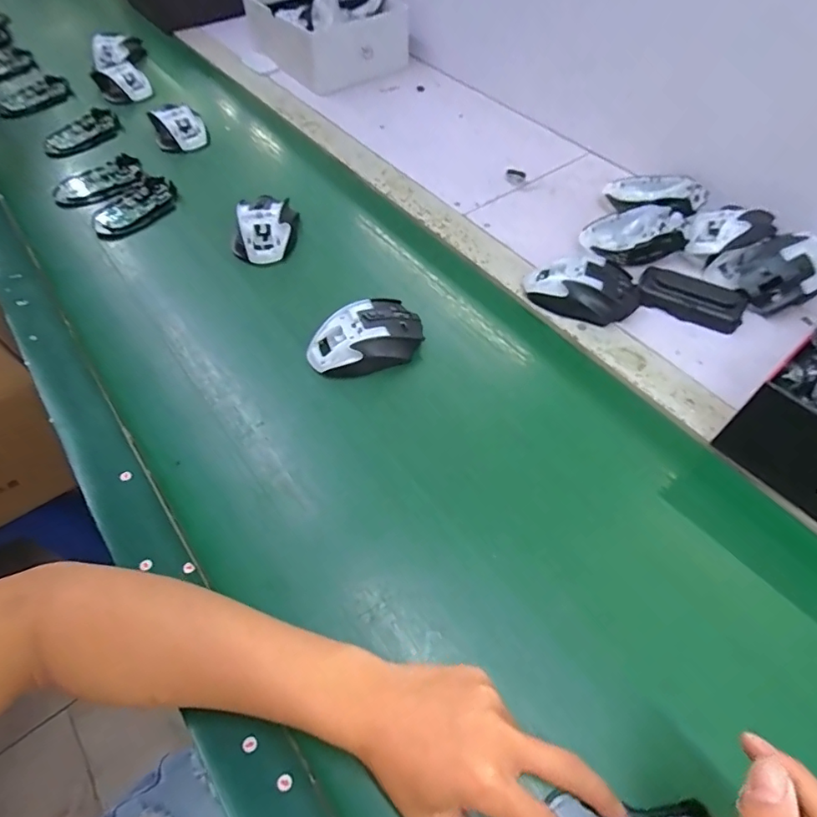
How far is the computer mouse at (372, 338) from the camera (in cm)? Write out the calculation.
Edges: (306, 354), (421, 320)
Physical size ≈ 11.9 cm
Apparent size = √((421 − 306)² + (354 − 320)²) = 120 px
Focal length ≈ 510 px
Depth = focal length × physical size / apparent size = 510 × 11.9 / 120 = 50.6 cm
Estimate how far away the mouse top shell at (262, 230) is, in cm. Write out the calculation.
Edges: (265, 195), (265, 266)
Physical size ≈ 8.5 cm
Apparent size = 266 − 195 = 71 px
Depth = focal length × physical size / apparent size = 510 × 8.5 / 71 = 61.1 cm
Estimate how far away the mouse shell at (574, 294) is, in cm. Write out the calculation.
Edges: (526, 275), (639, 305)
Physical size ≈ 12.4 cm
Apparent size = √((639 − 526)² + (305 − 275)²) = 117 px
Depth = focal length × physical size / apparent size = 510 × 12.4 / 117 = 54.1 cm
